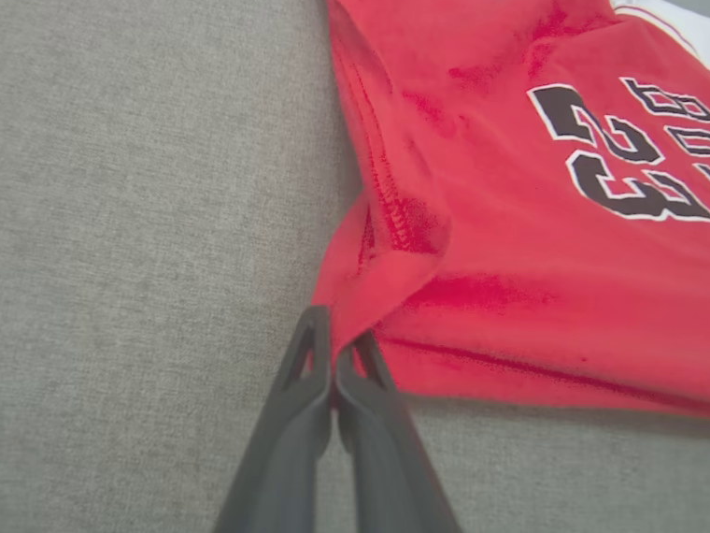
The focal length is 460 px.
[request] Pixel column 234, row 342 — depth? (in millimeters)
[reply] ~155 millimeters
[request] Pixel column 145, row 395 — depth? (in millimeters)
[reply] ~141 millimeters
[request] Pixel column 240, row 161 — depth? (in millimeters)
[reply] ~187 millimeters
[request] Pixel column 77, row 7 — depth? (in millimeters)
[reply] ~203 millimeters
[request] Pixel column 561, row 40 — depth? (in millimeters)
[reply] ~275 millimeters
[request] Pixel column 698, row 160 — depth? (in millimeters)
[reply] ~261 millimeters
